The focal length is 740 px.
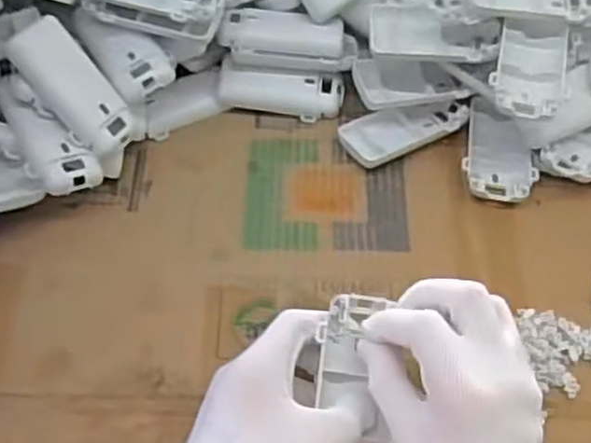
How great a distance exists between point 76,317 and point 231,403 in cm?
14.3

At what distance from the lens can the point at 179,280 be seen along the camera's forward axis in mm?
489

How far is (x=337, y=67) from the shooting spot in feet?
1.841

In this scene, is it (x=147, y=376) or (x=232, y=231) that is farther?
(x=232, y=231)

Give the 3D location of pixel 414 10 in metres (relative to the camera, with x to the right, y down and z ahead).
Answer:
(0.087, -0.153, 0.565)

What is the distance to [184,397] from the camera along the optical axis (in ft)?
1.457

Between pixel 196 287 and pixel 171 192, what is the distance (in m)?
0.082

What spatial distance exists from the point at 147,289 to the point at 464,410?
9.24 inches

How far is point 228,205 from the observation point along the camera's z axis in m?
0.525

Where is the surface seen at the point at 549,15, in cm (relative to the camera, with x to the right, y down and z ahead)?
(17.7, -14.2, 53.6)

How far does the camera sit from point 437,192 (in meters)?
0.533

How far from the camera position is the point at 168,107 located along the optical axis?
0.565 metres

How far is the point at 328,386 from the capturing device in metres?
0.398

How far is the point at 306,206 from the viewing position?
524mm

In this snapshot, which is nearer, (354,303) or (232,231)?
(354,303)

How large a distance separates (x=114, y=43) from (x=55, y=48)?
4.3 centimetres

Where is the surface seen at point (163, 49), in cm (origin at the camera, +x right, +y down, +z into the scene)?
(-9.3, -11.9, 53.6)

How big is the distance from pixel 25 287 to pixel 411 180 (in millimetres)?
275

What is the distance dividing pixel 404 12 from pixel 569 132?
0.486 ft

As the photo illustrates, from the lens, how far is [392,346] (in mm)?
381
